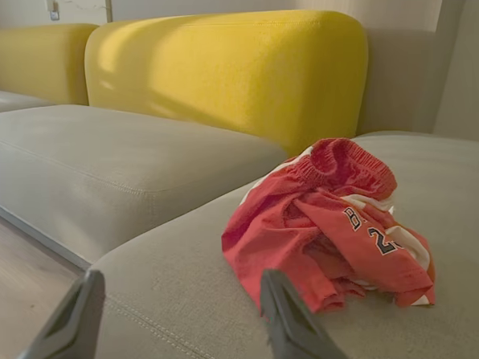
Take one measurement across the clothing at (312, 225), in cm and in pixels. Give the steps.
True size ≈ 17.8 cm
Endpoints: (223, 231), (395, 220)
Size in pixels = √((395 - 223)² + (231 - 220)²) = 172 px
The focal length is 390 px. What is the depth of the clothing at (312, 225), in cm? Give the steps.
Distance = focal length × true size / size in pixels = 390 × 17.8 / 172 = 40.4 cm
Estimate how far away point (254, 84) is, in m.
1.148
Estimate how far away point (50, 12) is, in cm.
226.4
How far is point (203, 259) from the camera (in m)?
0.485
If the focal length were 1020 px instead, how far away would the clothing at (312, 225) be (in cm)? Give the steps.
Distance = focal length × true size / size in pixels = 1020 × 17.8 / 172 = 105.6 cm
